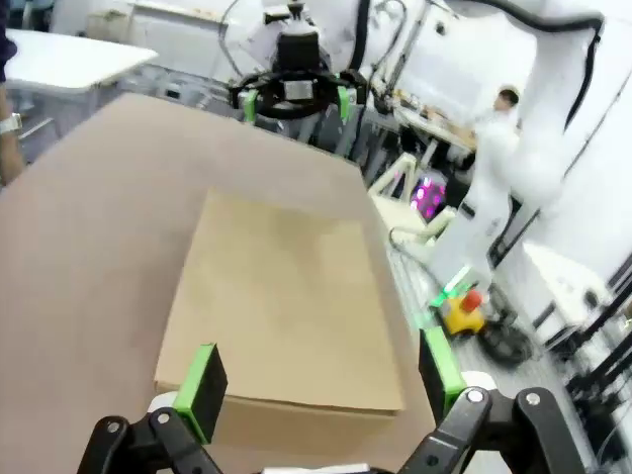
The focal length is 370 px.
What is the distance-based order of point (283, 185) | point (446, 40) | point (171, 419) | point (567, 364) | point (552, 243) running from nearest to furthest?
point (171, 419)
point (283, 185)
point (567, 364)
point (552, 243)
point (446, 40)

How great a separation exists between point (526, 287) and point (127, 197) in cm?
260.9

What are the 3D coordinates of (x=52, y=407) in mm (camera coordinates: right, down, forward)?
(-213, 137, 216)

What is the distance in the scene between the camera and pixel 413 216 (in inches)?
47.27

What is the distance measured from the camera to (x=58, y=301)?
292 mm

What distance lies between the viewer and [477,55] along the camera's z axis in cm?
277.3

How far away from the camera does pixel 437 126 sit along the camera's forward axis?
2.28 meters

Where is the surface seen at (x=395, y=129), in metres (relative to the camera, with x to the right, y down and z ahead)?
(0.535, -0.718, 2.339)

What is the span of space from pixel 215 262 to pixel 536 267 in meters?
1.03

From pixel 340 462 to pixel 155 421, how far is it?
258 mm

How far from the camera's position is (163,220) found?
45.2 centimetres

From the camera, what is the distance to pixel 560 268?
3.560 feet

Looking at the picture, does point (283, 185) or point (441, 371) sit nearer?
point (441, 371)

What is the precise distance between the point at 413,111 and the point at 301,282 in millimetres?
2379

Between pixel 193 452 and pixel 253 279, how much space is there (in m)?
0.23

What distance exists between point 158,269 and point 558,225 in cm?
278.8

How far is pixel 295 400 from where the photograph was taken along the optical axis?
0.24 meters

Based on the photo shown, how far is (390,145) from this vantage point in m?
2.41

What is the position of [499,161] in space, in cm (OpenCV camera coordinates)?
(38.7, -16.1, 69.7)

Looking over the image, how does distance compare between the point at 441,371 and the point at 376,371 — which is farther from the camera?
the point at 376,371

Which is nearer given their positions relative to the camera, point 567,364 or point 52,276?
point 52,276

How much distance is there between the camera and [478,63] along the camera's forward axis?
2.82 metres

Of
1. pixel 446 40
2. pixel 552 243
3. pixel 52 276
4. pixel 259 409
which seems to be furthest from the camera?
pixel 446 40
